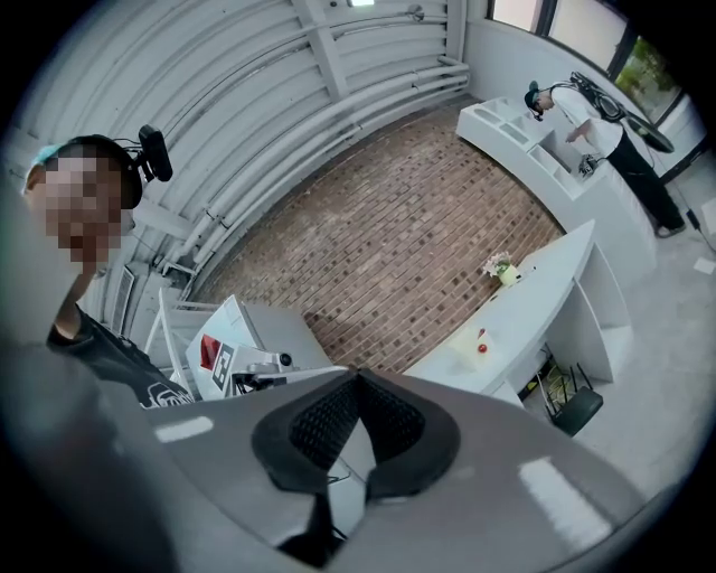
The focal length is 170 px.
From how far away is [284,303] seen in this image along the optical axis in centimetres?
123.7

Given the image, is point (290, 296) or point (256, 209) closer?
point (290, 296)

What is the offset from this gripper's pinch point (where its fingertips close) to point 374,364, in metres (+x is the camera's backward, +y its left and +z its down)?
(-0.931, -0.106, 0.469)

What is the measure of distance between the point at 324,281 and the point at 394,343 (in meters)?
0.64

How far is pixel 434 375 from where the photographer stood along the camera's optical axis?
658 mm

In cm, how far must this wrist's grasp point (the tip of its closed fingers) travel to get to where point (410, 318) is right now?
101.0

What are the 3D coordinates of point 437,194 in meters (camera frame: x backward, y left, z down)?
(-1.152, -0.613, -0.699)

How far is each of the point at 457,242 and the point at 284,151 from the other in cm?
151.8

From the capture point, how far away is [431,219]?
1.13 m

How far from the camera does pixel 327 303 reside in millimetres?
1170

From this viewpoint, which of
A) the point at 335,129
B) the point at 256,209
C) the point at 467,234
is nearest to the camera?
the point at 467,234

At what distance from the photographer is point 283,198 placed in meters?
1.44

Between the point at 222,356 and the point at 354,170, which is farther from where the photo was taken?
the point at 354,170

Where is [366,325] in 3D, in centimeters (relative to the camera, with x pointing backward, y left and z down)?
(-109.2, -4.9, 27.0)

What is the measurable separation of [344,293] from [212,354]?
2.731ft

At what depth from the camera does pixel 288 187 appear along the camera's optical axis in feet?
4.68

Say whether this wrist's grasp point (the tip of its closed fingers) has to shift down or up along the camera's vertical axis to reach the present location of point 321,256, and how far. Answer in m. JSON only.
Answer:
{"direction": "up", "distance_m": 0.259}

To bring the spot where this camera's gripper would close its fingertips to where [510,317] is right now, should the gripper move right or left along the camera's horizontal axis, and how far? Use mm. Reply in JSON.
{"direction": "right", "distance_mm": 637}

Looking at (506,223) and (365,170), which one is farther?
(365,170)

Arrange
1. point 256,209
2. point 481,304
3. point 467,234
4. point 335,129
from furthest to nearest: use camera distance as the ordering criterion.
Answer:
1. point 256,209
2. point 335,129
3. point 467,234
4. point 481,304

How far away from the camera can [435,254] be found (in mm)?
1081

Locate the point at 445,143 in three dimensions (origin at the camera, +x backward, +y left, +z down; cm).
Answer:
(-122.1, -82.1, -133.0)

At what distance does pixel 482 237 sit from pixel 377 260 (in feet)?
2.58

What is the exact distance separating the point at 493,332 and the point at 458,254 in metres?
0.64

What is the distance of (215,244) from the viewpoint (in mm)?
1259

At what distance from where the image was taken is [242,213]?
4.118ft

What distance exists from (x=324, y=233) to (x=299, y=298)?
0.54 meters
